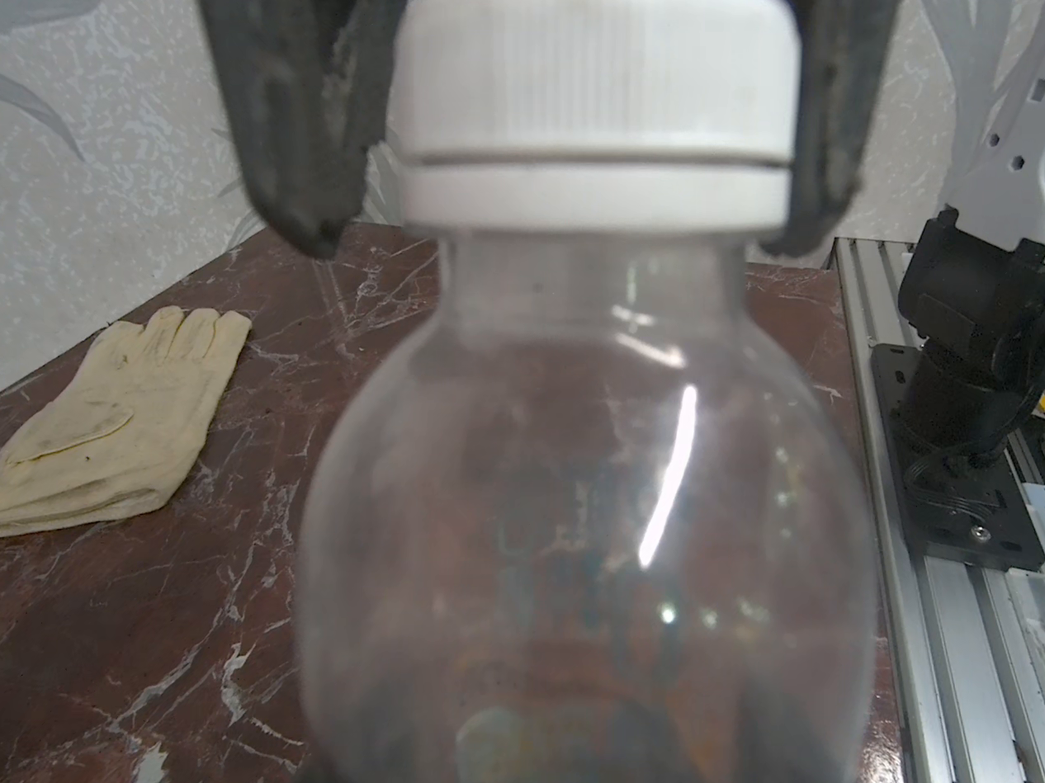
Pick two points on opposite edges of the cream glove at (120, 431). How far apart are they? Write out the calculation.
Actual size ~ 22.8 cm
Edge pixels: (35, 531), (220, 316)
Size in the image = sqrt((220 - 35)**2 + (531 - 316)**2) = 284 px
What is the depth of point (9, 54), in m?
0.494
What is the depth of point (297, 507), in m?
0.378
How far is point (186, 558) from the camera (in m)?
0.351
